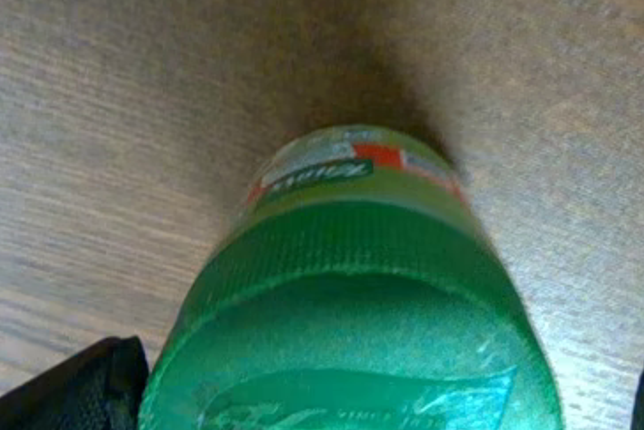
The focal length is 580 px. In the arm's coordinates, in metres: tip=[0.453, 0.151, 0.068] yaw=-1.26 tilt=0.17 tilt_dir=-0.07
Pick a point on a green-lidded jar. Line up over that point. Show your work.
Green-lidded jar: pixel (351, 370)
Going straight down, the gripper lands at: (382, 375)
Offset right in the image ≈ -0.004 m
Offset up in the image ≈ 0.006 m
Image right, in the arm's axes = (cos(yaw), sin(yaw)) = (cos(-1.26), sin(-1.26)) = (0.306, -0.952)
Image up, in the arm's axes = (-sin(yaw), cos(yaw)) = (0.952, 0.306)
Move = offset right × image right + offset up × image up = -0.004 × (0.306, -0.952) + 0.006 × (0.952, 0.306) = (0.004, 0.006) m
Goal = tip + move = (0.453, 0.151) + (0.004, 0.006) = (0.457, 0.157) m
Distance to move = √(0.004² + 0.006²) = 0.007 m
Lined up before the move (within 0.02 m)? 0.007 < 0.02, so yes
